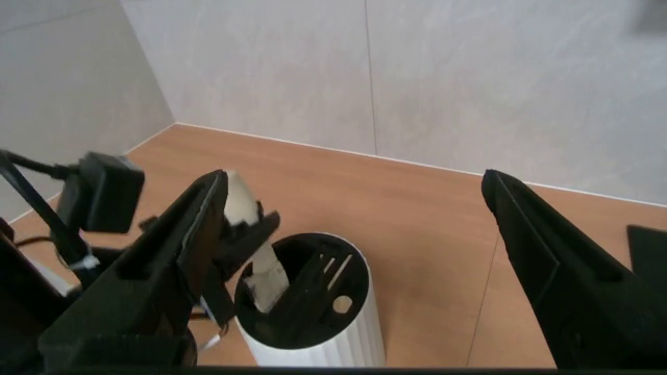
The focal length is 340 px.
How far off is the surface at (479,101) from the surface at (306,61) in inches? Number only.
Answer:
15.6
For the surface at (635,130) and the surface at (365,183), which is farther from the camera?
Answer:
surface at (365,183)
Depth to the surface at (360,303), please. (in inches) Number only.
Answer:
14.0
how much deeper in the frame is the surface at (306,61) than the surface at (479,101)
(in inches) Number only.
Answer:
5.6
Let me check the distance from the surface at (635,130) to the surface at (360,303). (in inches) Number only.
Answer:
22.4
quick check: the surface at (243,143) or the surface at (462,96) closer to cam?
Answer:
surface at (462,96)
